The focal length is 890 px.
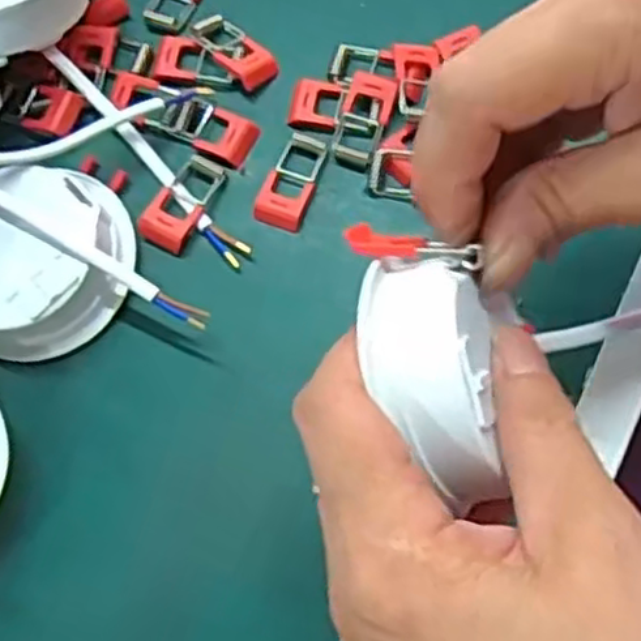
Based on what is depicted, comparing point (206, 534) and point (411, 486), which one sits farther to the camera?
point (206, 534)

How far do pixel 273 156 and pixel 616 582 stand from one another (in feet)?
0.696

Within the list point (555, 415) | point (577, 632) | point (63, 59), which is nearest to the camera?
point (577, 632)

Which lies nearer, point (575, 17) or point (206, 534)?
point (575, 17)

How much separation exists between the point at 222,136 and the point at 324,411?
17.1 centimetres

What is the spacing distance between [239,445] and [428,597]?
0.146 meters

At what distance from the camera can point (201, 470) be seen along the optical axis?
1.039 feet

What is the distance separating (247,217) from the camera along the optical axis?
0.333 m

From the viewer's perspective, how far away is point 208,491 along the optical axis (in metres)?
0.315

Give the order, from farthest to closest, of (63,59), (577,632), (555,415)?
1. (63,59)
2. (555,415)
3. (577,632)

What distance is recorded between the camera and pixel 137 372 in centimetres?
32.4

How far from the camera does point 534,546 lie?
0.192 m

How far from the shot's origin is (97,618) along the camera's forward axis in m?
0.306

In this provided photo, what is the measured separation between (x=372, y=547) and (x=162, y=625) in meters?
0.144

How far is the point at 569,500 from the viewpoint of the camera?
0.192m

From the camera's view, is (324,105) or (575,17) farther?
(324,105)

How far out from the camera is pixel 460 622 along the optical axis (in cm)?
18.0

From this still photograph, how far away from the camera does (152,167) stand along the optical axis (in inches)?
13.43

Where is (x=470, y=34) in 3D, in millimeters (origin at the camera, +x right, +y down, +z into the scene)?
(59, -112, 341)

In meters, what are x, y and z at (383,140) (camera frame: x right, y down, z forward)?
(0.024, -0.068, 0.333)

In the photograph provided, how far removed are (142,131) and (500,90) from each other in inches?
7.39

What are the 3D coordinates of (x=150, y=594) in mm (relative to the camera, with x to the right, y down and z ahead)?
(-56, 91, 307)
